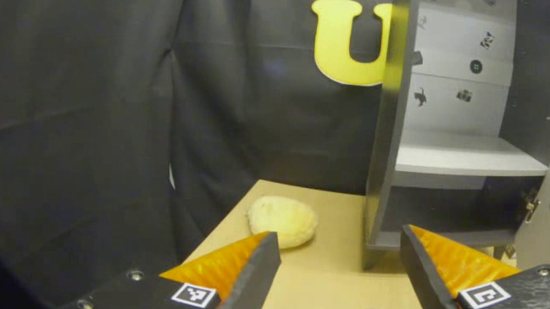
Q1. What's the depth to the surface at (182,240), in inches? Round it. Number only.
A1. 47

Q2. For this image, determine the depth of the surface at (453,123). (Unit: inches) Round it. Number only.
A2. 26

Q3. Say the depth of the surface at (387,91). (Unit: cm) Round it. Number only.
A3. 55

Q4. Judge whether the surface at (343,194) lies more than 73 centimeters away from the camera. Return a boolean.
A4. true

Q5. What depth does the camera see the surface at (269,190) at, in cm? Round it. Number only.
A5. 102

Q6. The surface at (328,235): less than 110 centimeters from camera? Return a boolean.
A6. true

